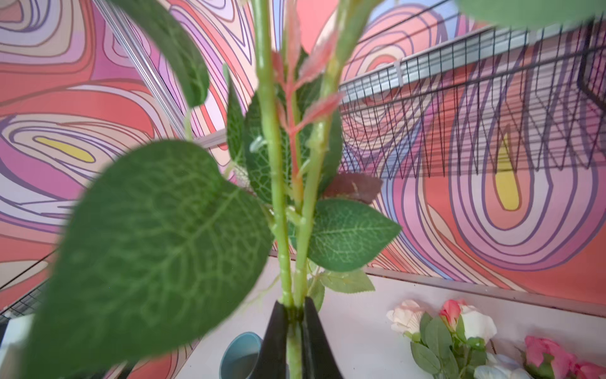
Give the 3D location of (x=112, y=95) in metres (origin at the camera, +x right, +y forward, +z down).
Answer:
(-0.470, 0.559, -0.231)

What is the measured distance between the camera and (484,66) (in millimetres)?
297

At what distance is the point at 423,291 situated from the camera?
1.616 ft

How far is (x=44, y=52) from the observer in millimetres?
468

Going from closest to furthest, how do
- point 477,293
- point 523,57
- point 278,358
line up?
point 278,358, point 523,57, point 477,293

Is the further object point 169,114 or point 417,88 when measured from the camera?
point 169,114

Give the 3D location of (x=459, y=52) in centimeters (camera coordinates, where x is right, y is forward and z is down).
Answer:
(21.3, 26.7, -16.2)

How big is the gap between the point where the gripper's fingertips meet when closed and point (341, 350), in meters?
0.48

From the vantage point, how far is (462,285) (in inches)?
18.91

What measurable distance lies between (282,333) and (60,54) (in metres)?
0.75

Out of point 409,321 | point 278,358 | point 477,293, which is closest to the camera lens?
point 278,358

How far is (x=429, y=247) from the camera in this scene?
0.49 m

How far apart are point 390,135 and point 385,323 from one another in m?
0.38

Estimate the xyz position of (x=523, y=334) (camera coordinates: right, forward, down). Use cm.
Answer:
(41.0, 37.2, 23.9)

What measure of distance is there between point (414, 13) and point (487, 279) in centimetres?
51.2

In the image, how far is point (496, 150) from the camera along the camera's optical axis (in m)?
0.34

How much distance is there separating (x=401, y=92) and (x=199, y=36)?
46.6 centimetres

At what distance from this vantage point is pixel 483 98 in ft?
1.04

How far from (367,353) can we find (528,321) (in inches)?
11.49

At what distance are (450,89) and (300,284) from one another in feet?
1.28

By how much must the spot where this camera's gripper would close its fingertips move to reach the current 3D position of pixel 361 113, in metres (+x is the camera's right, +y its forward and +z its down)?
(0.139, 0.321, -0.190)

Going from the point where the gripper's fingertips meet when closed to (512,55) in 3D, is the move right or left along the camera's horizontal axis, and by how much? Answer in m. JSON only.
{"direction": "right", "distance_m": 0.294}

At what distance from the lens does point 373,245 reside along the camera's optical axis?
7.8cm

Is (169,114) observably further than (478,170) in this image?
Yes

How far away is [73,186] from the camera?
492 millimetres

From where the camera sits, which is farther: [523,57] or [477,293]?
[477,293]

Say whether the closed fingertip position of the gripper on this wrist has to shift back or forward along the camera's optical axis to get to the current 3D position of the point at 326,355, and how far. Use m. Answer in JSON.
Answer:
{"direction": "back", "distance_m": 0.031}
